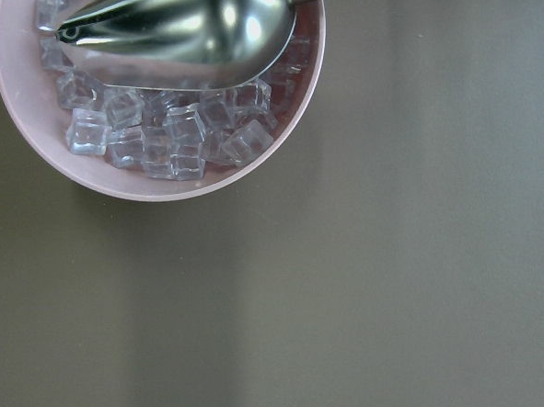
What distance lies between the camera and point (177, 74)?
0.863ft

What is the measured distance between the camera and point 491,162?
33.7 centimetres

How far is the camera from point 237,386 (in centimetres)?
34.5

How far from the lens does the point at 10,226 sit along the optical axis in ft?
1.166

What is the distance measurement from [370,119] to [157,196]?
183mm

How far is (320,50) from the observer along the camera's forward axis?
248mm

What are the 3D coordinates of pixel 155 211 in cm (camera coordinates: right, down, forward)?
(-9.6, 0.7, 35.0)

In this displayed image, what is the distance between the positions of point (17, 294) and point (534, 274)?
419 millimetres

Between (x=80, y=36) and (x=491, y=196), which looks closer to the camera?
(x=80, y=36)

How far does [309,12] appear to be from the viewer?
0.256 meters

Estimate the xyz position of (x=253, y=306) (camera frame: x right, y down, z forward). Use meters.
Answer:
(-0.015, 0.084, 0.345)

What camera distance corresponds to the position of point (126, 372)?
349 millimetres

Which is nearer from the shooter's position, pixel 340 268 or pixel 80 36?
pixel 80 36

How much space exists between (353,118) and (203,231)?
0.151 metres

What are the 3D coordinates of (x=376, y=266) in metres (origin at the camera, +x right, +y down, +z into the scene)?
(0.084, 0.051, 0.340)

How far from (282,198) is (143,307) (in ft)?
0.474

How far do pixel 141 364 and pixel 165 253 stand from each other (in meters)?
0.093

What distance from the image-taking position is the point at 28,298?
354mm

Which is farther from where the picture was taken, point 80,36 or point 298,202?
point 298,202

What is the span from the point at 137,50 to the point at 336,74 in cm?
15.9

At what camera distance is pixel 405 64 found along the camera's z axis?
1.119 feet
